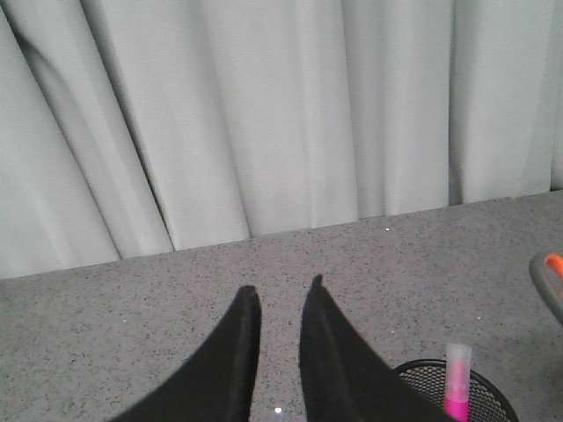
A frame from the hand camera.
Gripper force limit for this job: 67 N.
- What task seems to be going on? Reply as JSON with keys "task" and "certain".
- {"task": "possibly picking up or placing an item at the black round holder", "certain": false}
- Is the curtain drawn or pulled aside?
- The pale curtain is drawn across the background.
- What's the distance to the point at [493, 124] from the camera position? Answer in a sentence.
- Looking through the camera, the point at [493, 124] is about 57.3 cm away.
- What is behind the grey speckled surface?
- A pale curtain
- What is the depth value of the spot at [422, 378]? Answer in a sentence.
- Along the camera's viewing axis, the spot at [422, 378] is 31.3 cm out.
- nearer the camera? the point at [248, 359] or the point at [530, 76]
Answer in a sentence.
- Out of the point at [248, 359] and the point at [530, 76], closest to the camera is the point at [248, 359].
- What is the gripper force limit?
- 67 N
